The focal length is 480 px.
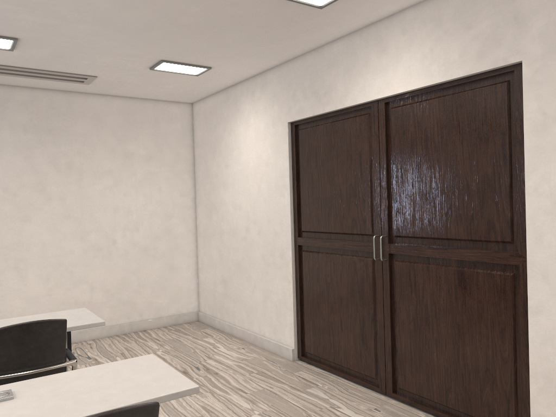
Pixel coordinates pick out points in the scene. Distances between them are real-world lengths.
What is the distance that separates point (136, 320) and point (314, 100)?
360 centimetres

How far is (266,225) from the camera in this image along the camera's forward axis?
5074 mm

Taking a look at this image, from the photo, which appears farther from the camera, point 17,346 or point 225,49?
point 225,49

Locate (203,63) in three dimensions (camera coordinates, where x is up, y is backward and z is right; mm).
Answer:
(1406, -4654, -716)

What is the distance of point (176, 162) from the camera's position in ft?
20.8

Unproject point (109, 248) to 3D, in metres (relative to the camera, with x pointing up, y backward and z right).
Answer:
(-0.49, -5.86, -2.05)

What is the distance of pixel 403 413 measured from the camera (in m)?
3.50

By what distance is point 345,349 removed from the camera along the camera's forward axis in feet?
13.8

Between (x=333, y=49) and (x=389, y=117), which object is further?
(x=333, y=49)

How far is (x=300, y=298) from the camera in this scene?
4706 mm

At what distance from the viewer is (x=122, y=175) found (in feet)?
19.5

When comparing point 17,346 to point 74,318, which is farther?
point 74,318

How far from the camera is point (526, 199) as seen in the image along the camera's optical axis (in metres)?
2.79

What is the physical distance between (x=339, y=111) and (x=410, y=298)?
167 cm

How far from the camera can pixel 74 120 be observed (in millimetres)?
5637

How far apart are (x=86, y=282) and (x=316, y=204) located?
304cm

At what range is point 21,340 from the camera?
8.83 feet

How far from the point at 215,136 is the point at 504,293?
13.0ft

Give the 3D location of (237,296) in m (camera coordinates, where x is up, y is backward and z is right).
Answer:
(-1.03, -5.65, -0.48)

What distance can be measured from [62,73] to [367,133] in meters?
3.12

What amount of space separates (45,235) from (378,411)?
4.05 metres

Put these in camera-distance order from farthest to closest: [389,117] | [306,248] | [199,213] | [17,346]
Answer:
[199,213]
[306,248]
[389,117]
[17,346]

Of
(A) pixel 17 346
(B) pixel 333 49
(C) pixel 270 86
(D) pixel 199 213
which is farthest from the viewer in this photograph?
(D) pixel 199 213
